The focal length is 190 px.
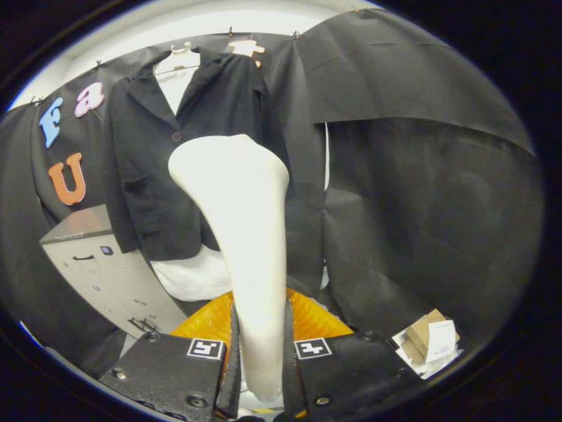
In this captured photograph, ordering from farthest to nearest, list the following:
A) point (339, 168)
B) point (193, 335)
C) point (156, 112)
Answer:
1. point (339, 168)
2. point (156, 112)
3. point (193, 335)

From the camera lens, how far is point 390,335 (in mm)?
753

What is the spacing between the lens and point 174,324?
611mm

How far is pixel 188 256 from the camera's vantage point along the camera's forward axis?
0.428 metres

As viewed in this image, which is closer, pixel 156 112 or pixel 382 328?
pixel 156 112

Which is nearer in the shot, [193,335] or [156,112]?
[193,335]

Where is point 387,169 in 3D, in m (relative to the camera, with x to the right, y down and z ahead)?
(0.426, -0.186, 0.655)

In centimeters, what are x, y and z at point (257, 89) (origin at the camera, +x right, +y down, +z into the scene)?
(-5.0, -34.9, 38.1)

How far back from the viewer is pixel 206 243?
1.467ft

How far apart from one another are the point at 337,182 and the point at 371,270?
57.0cm

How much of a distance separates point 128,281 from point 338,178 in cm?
106.4

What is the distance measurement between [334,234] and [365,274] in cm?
32.8

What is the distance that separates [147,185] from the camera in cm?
35.3

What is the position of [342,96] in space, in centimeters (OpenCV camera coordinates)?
(25.8, -52.0, 59.4)

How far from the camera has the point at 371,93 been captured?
48.9cm

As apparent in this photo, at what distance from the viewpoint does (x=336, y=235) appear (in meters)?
1.057

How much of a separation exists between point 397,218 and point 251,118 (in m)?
0.685

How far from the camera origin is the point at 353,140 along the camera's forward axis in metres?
0.762

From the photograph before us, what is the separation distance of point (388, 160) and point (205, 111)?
65.4cm

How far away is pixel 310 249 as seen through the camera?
46.52 inches

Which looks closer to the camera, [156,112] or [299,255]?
[156,112]

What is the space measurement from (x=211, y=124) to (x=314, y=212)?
0.819m

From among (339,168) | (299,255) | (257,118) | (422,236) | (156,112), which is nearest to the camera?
(156,112)
